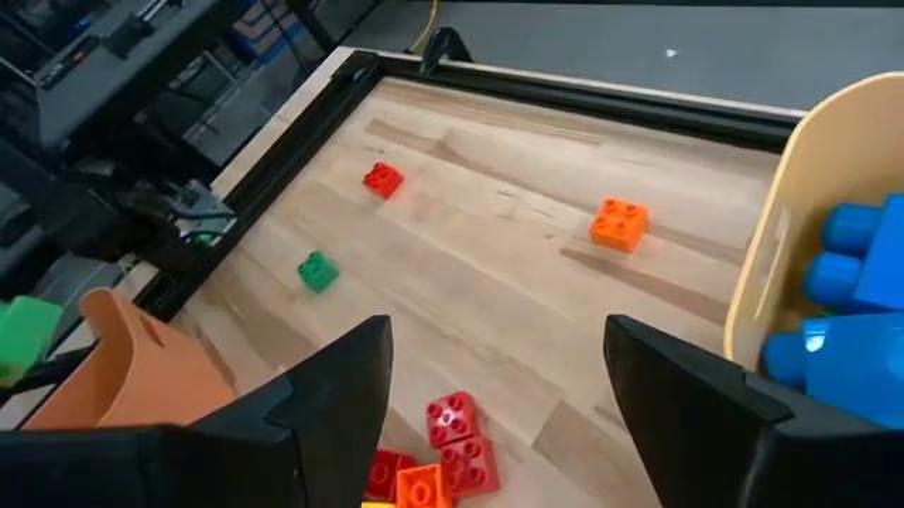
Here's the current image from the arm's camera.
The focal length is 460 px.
Input: To pan the camera from the blue plastic brick at x=849, y=346 toward the small red plastic brick at x=449, y=409, which way should it not turn, right or left?
Output: right
Input: If the small green plastic brick at x=318, y=273 were spun around to face directly toward the blue plastic brick at x=849, y=346, which side of the picture would it be facing, left or right?
Output: right
Input: If the picture were flipped upside down, would the small green plastic brick at x=318, y=273 be below the small red plastic brick at x=449, y=409?
Output: yes
